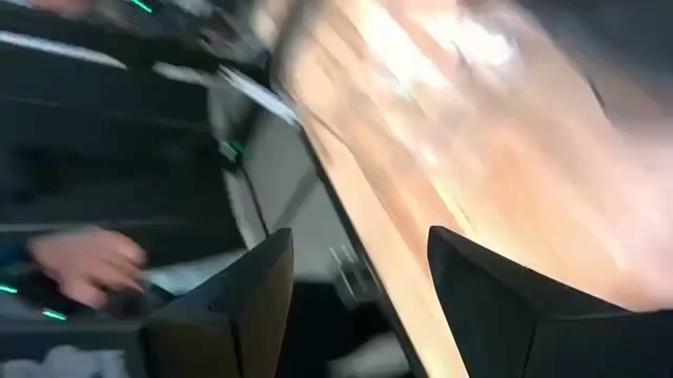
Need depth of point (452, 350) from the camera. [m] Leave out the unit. 0.363
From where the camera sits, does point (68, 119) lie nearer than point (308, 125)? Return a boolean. false
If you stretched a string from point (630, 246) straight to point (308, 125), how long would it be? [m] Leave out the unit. 0.461
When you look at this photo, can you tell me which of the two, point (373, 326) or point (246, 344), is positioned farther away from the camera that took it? point (373, 326)
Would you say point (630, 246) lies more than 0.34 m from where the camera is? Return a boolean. false
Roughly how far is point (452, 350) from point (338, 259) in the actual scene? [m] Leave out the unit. 0.169
